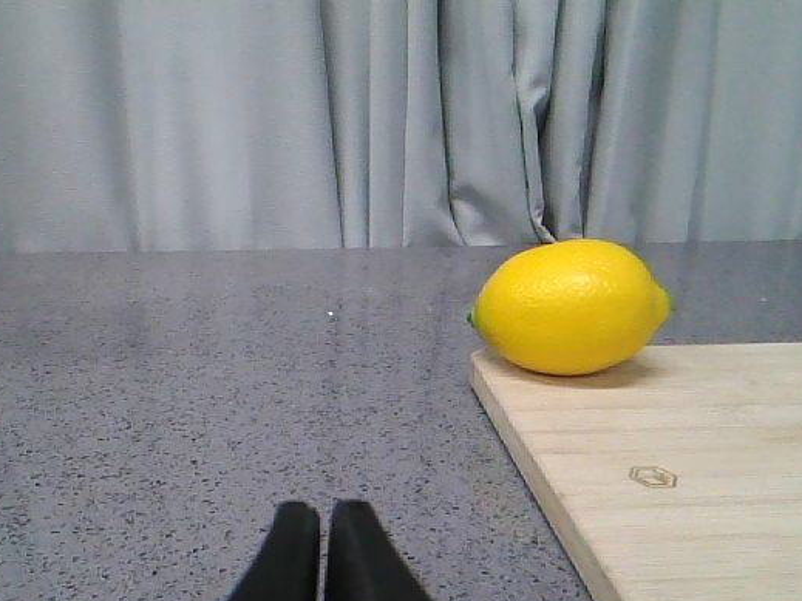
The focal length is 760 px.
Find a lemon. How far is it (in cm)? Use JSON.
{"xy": [569, 308], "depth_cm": 35.1}
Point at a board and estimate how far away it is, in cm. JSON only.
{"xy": [669, 464], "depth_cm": 30.3}
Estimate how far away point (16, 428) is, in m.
0.378
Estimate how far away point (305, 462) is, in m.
0.342
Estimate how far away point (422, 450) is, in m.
0.352
